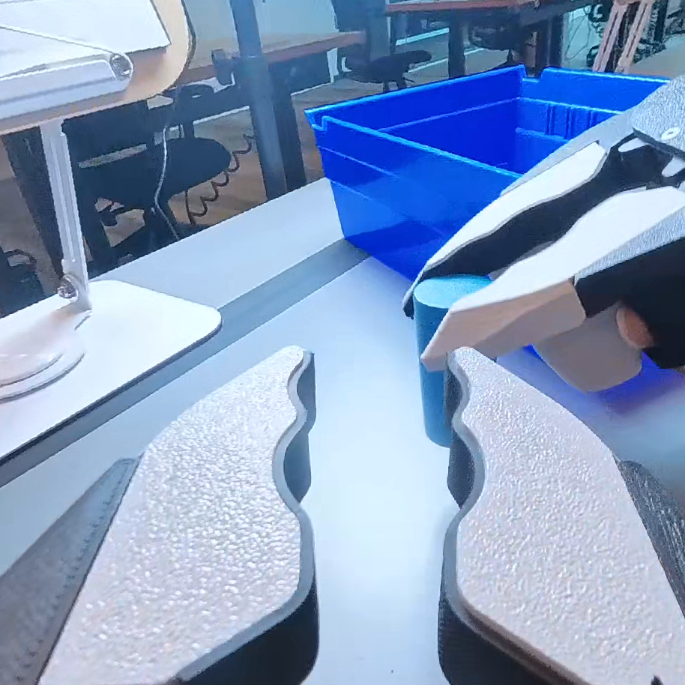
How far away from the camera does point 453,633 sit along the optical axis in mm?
69

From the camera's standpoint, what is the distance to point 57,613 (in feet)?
0.229

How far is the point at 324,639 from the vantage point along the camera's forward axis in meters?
0.202

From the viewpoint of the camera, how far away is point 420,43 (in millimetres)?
4954

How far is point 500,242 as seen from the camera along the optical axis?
0.731 feet

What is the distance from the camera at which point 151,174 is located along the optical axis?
2.253 metres

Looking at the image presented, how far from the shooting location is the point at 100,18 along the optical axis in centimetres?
36.1

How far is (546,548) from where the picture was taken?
0.075m
